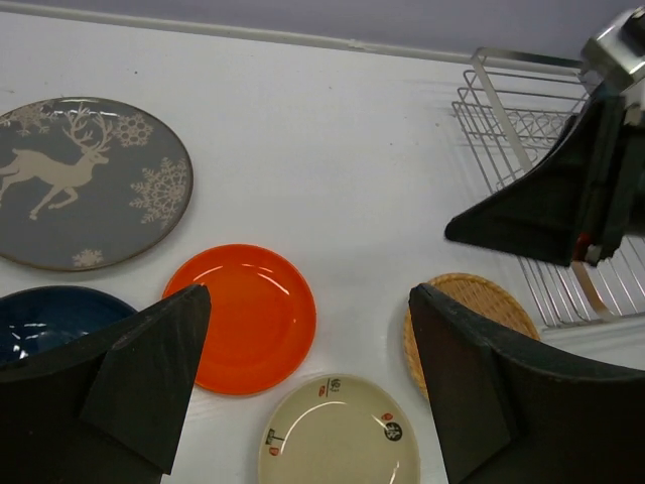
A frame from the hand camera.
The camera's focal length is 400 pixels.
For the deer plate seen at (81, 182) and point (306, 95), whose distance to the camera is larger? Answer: point (306, 95)
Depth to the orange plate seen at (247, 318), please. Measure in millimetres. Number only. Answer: 393
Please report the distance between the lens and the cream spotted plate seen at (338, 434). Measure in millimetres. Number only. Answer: 369
